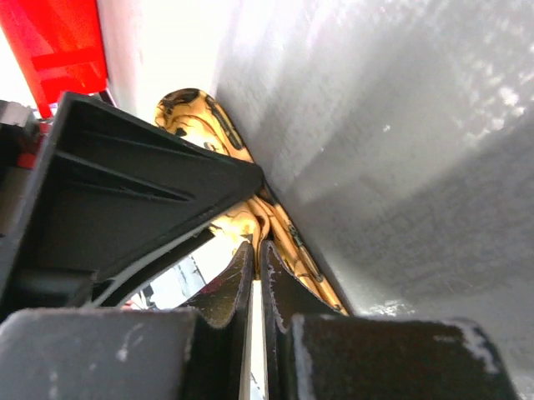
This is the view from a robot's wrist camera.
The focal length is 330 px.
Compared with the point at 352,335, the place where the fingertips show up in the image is higher.
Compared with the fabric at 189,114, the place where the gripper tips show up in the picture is lower.
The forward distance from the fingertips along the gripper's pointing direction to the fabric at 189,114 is 0.050 meters.
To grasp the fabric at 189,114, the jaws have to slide left.
